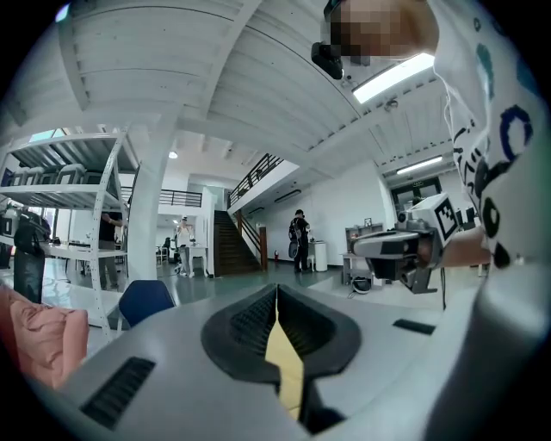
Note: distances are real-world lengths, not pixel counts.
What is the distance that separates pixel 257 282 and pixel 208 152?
7216 mm

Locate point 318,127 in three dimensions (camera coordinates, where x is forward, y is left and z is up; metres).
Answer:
(1.871, -0.741, 1.545)

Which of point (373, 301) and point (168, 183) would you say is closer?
point (373, 301)

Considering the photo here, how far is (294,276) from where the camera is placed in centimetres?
275.9

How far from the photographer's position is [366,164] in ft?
8.439

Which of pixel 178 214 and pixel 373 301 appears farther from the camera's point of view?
pixel 178 214

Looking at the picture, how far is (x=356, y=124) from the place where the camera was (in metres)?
1.614

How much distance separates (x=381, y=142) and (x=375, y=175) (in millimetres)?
734

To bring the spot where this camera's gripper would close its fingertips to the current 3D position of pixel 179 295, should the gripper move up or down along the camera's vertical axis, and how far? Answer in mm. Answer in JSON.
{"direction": "down", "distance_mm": 1286}

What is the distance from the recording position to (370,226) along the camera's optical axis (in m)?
2.475

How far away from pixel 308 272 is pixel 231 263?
7.255 ft

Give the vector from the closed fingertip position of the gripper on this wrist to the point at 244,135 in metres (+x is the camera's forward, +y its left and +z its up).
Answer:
(1.620, 0.466, 1.309)

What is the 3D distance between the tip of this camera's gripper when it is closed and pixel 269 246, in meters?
5.635

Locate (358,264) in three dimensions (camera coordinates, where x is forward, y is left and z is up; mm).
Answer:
(2595, -1947, -1071)

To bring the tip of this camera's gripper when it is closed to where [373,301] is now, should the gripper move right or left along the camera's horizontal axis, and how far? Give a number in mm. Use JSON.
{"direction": "right", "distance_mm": 1567}

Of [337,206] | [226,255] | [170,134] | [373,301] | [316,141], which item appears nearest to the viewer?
[170,134]

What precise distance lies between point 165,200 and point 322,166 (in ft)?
23.268

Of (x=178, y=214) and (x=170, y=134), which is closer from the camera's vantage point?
(x=170, y=134)

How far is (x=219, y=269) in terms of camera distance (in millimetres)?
2969

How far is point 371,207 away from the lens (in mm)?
2496

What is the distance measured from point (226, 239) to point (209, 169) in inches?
178.15

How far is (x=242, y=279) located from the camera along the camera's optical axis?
2785 mm

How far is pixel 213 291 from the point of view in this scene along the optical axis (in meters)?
2.037

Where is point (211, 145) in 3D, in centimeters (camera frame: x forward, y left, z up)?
(597.9, 336.9, 389.3)

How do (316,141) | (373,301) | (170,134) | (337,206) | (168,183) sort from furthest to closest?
(168,183) → (337,206) → (316,141) → (373,301) → (170,134)

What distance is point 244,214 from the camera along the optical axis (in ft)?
19.309

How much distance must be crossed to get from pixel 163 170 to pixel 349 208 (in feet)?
11.779
